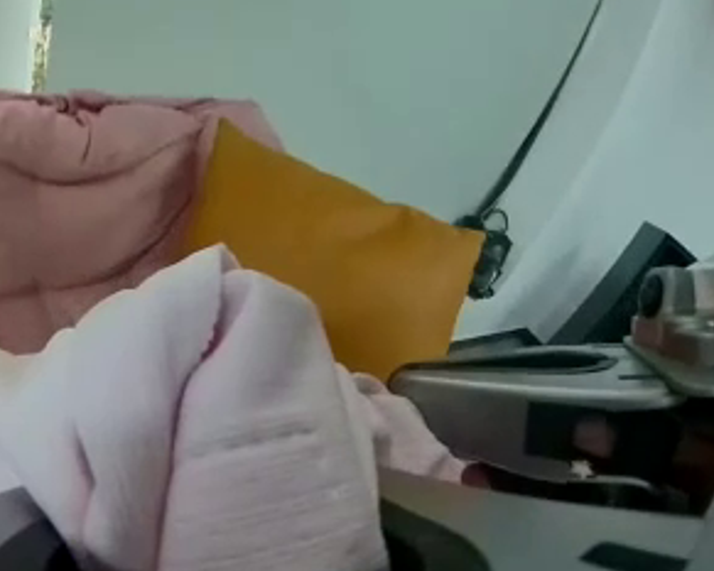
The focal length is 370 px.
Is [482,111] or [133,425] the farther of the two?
[482,111]

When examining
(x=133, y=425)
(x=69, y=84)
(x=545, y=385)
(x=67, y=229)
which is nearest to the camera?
(x=133, y=425)

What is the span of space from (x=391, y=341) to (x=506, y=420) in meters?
0.313

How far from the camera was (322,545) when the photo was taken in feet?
0.214

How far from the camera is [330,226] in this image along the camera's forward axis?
0.426 meters

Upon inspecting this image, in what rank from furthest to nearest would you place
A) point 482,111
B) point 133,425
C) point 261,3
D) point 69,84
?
point 482,111 → point 261,3 → point 69,84 → point 133,425

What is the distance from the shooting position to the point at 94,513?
2.11 inches

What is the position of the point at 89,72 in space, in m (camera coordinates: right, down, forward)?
(-0.444, -0.394, 0.480)

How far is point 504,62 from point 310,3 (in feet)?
2.692

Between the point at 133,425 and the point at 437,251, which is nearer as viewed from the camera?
the point at 133,425

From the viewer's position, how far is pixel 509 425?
0.417ft

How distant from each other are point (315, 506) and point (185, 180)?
490mm

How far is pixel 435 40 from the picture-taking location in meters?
0.965

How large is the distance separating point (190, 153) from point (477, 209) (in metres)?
1.580

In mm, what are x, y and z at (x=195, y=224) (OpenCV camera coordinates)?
(-180, -72, 390)

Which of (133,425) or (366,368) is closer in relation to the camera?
(133,425)

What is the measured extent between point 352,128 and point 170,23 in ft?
1.865

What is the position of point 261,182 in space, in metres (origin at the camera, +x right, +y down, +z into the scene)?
(-0.106, -0.121, 0.411)

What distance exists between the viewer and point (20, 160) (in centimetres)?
25.4

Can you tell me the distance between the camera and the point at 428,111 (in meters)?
1.145

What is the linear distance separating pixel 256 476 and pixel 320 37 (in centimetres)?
90.4

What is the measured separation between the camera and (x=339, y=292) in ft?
1.376

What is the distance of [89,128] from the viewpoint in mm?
322
